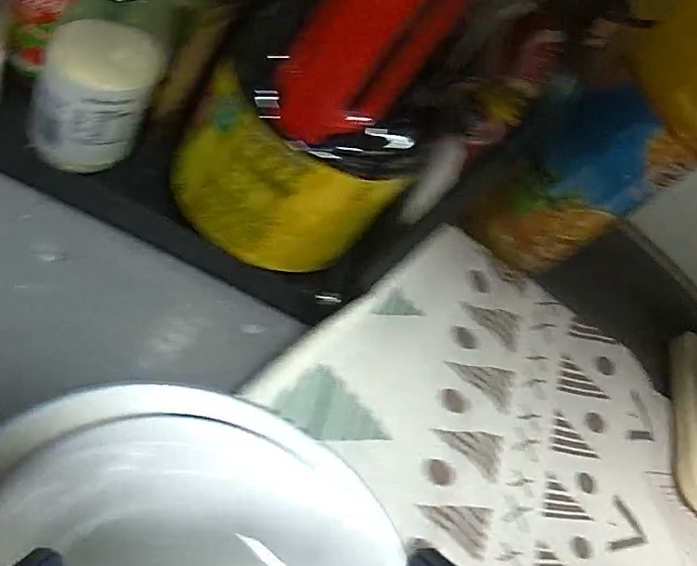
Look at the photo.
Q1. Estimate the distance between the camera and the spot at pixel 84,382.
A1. 0.257 metres.

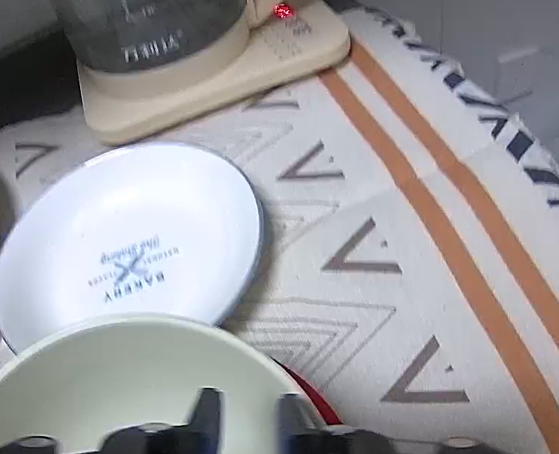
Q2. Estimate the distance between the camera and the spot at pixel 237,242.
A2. 0.311 metres.

